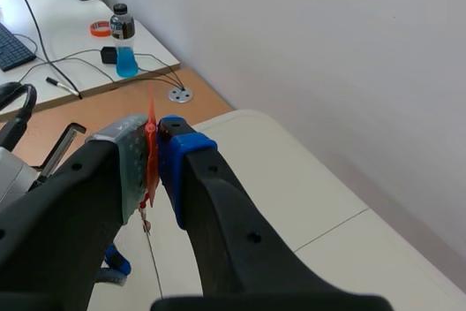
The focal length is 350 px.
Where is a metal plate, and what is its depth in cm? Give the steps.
Location: (178, 95)
Endpoints: (169, 95), (192, 95)
Span in pixels = 192 - 169 = 23 px
True span: about 7.1 cm
Depth = focal length * true span / span in pixels = 350 * 7.1 / 23 = 108.0 cm
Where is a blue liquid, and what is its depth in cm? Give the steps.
Location: (127, 69)
Endpoints: (127, 47), (127, 77)
Span in pixels = 77 - 47 = 30 px
True span: about 9.4 cm
Depth = focal length * true span / span in pixels = 350 * 9.4 / 30 = 109.7 cm
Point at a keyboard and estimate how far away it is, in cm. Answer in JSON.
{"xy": [3, 48], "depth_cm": 118.4}
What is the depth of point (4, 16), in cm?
138.7
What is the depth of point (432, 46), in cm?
47.5
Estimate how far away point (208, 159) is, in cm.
9.7
